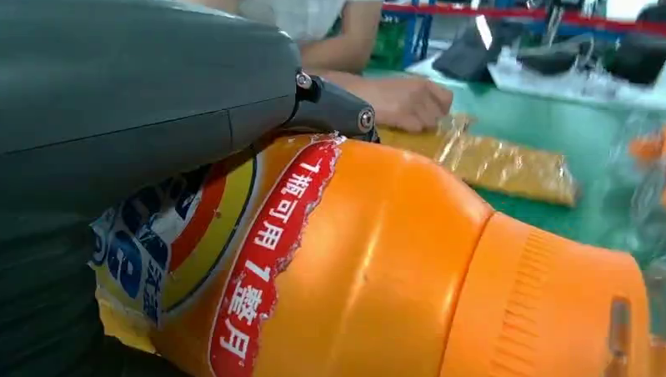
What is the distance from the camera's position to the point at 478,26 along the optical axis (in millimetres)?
826

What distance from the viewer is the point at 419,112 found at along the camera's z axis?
43.0 centimetres

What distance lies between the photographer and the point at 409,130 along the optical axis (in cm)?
42.3

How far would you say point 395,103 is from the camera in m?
0.423

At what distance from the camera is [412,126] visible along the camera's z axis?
423mm

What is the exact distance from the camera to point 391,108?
0.421m

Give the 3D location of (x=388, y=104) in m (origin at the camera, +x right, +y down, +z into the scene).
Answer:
(0.066, -0.099, 0.423)

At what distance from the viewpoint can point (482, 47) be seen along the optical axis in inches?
30.24

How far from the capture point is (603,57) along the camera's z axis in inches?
32.48

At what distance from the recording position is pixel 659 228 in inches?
10.07
